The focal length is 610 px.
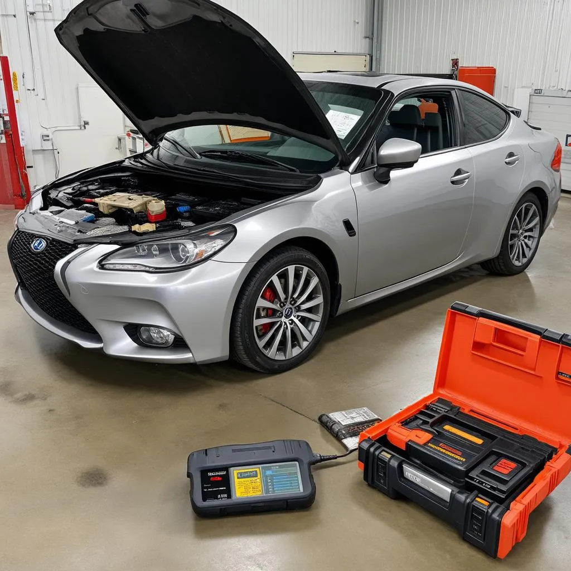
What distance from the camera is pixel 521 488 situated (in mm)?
2072

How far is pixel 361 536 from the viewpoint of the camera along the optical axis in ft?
6.87

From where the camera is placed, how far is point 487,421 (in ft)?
7.99

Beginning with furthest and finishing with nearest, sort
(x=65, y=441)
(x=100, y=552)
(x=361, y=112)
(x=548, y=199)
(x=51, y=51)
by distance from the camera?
(x=51, y=51), (x=548, y=199), (x=361, y=112), (x=65, y=441), (x=100, y=552)

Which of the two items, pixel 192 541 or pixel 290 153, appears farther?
pixel 290 153

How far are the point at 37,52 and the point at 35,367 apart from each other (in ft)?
18.6

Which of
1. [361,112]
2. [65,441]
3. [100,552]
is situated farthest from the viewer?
[361,112]

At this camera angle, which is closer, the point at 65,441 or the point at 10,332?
the point at 65,441

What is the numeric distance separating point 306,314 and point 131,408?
0.97 meters

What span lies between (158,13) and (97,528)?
216cm

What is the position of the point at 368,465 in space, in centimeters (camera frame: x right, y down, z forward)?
(31, 68, 229)

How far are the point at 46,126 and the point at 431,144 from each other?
19.0ft

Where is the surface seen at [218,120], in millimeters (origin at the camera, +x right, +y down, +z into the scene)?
(-374, -925, 3436)

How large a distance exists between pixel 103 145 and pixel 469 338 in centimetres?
687

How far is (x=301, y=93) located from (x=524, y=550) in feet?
6.70

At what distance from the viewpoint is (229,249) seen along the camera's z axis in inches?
108

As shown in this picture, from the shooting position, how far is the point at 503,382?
2.46 metres

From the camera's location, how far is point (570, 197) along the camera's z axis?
25.0ft

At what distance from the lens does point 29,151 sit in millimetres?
7766

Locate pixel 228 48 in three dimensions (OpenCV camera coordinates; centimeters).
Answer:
(-26, -108, 279)

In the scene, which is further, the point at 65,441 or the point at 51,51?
the point at 51,51

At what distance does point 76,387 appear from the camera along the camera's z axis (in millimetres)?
3025

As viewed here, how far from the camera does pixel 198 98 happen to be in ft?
11.0
